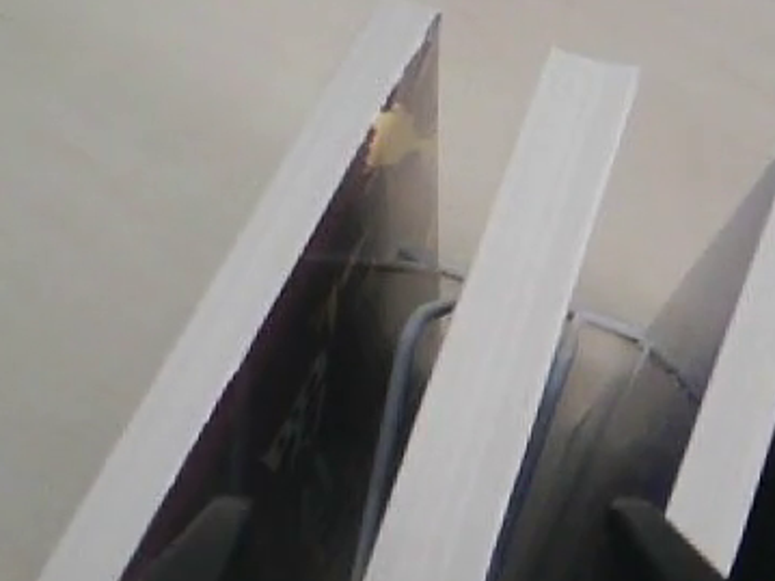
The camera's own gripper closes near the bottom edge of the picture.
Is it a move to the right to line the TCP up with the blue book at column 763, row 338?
Yes
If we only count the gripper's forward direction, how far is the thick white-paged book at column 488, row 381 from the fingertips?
Close to 5 cm.
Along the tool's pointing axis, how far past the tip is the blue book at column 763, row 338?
About 6 cm.
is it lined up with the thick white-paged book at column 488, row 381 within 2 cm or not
Yes
